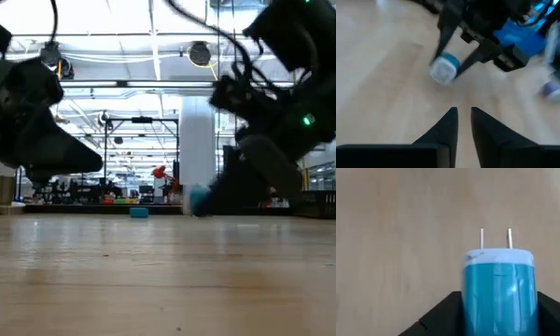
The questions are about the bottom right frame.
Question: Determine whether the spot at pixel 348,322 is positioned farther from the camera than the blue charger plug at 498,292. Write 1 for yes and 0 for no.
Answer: 1

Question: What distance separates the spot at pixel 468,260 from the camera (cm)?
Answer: 9.2

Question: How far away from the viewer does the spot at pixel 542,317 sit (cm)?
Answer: 8.3

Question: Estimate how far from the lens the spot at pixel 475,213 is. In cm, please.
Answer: 17.0

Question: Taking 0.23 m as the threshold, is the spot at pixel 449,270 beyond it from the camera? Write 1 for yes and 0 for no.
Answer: 0

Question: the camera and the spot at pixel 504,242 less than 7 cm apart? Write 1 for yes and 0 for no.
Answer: 0

